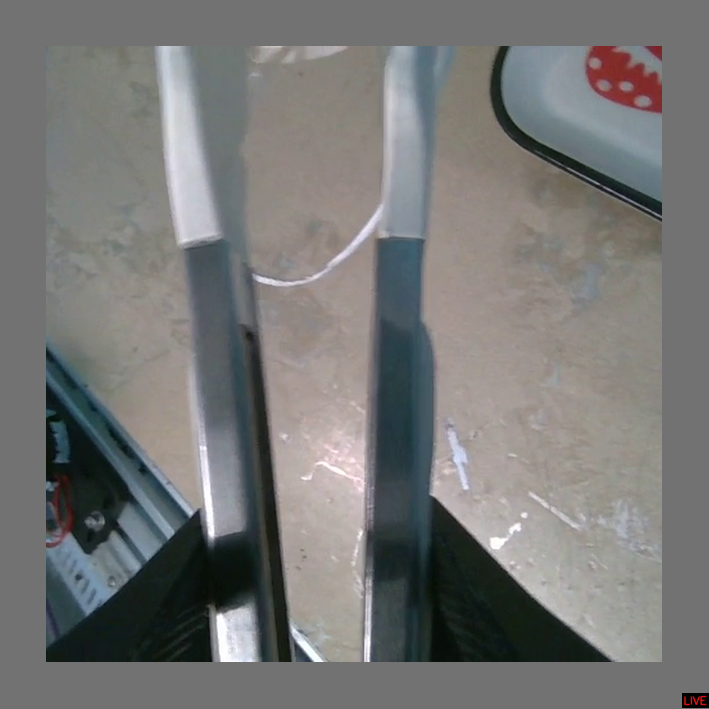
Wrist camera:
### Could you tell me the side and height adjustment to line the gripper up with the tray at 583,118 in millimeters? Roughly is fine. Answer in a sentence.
To face the tray at 583,118 head-on, the hand should translate 123 millimetres to the right and 61 millimetres up.

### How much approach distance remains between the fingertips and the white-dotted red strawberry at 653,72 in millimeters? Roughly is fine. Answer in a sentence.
Ignoring sideways offset, the white-dotted red strawberry at 653,72 is ahead of the fingertips along the tool axis by 186 millimetres.

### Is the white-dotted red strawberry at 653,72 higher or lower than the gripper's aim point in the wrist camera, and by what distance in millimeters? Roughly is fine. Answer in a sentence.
For the arm to point straight at the white-dotted red strawberry at 653,72, its up/down shift in the gripper's own frame is 80 millimetres up.

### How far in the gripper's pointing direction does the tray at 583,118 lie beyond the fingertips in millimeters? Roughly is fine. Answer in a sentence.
The forward offset of the tray at 583,118 from the gripper's fingertips along the gripper's pointing direction is 192 millimetres.

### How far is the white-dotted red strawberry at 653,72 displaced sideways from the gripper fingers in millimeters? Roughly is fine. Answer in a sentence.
Seen from the wrist camera, the white-dotted red strawberry at 653,72 is offset from the fingertips by 148 millimetres to the right.

